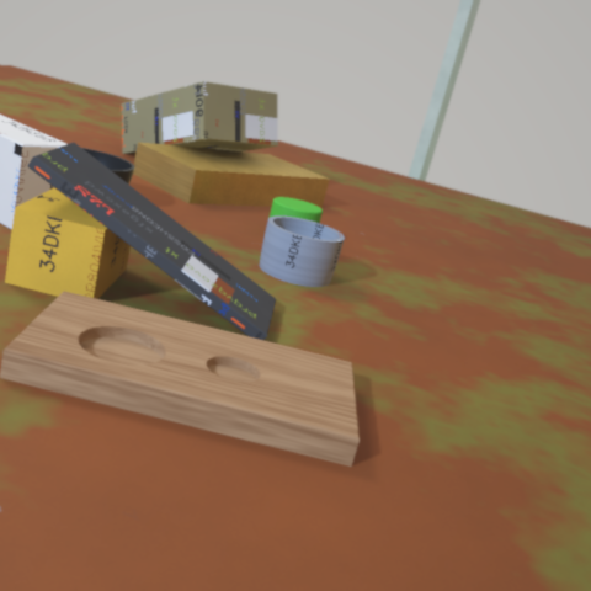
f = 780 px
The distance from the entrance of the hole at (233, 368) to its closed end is 0.3 cm.
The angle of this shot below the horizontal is 18°.
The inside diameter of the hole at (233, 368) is 1.8 cm.
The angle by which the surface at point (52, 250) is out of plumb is 0°.
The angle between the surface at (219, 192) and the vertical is 0°.
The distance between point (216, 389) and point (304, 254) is 15.5 cm.
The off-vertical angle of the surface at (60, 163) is 65°.
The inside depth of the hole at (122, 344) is 0.4 cm.
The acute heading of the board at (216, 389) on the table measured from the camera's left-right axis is 2°.
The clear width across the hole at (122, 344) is 2.8 cm.
